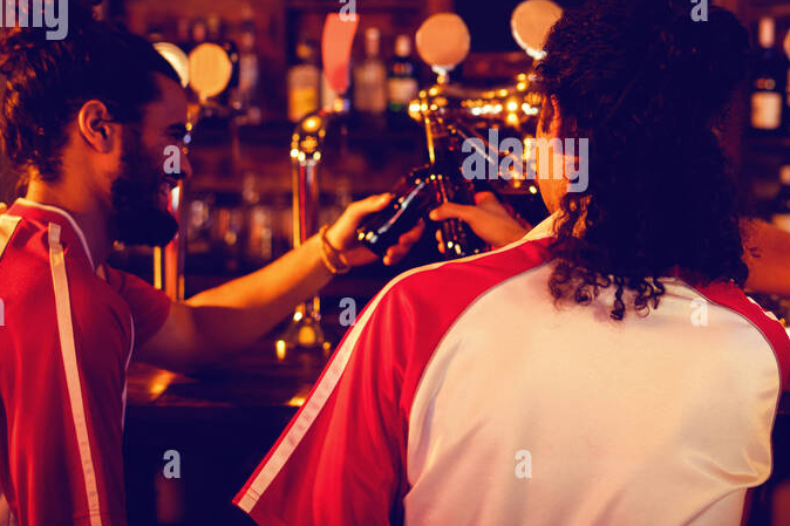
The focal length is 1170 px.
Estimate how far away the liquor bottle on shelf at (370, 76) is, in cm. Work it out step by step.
Endpoints: (370, 26), (370, 114)
Actual size ≈ 30.8 cm
Size in the image = 114 - 26 = 88 px
Distance = focal length · actual size / size in the image = 1170 · 30.8 / 88 = 409.5 cm
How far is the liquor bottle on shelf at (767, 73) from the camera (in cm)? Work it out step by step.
Endpoints: (774, 18), (765, 131)
Actual size ≈ 38.3 cm
Size in the image = √((774 - 765)² + (131 - 18)²) = 113 px
Distance = focal length · actual size / size in the image = 1170 · 38.3 / 113 = 396.6 cm
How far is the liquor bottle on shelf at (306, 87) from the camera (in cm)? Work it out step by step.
Endpoints: (301, 42), (301, 119)
Actual size ≈ 27.0 cm
Size in the image = 119 - 42 = 77 px
Distance = focal length · actual size / size in the image = 1170 · 27.0 / 77 = 410.3 cm
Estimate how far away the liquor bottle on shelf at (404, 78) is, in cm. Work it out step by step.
Endpoints: (402, 33), (402, 113)
Actual size ≈ 27.5 cm
Size in the image = 113 - 33 = 80 px
Distance = focal length · actual size / size in the image = 1170 · 27.5 / 80 = 402.2 cm
